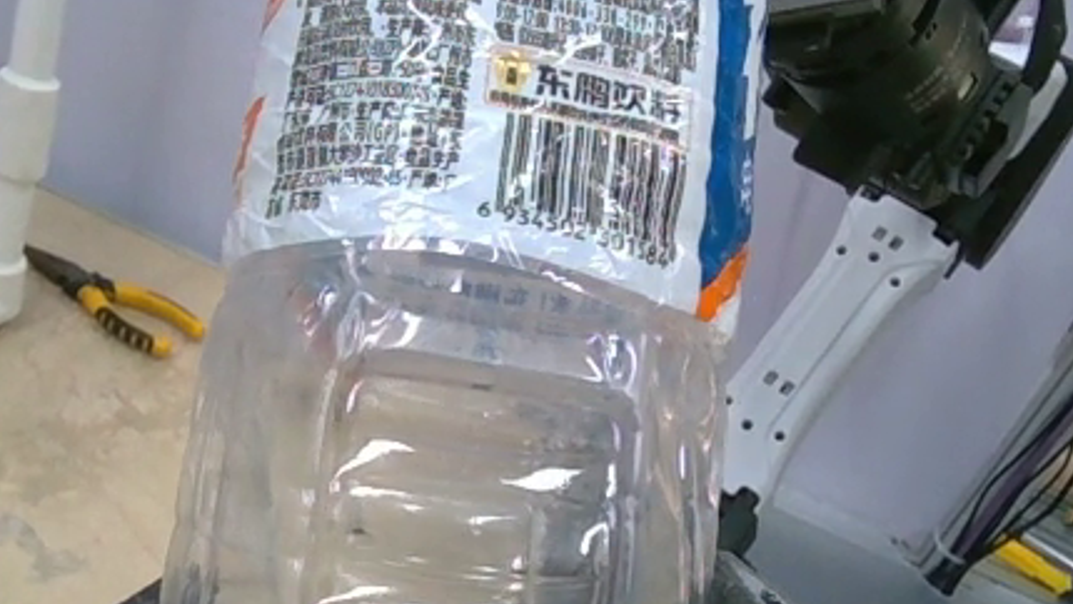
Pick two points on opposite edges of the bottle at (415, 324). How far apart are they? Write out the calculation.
Physical size ≈ 5.3 cm
Endpoints: (221, 309), (719, 349)
Size in pixels = √((719 − 221)² + (349 − 309)²) = 500 px
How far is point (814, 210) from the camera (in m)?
0.80
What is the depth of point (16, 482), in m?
0.61
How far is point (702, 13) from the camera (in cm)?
11.8
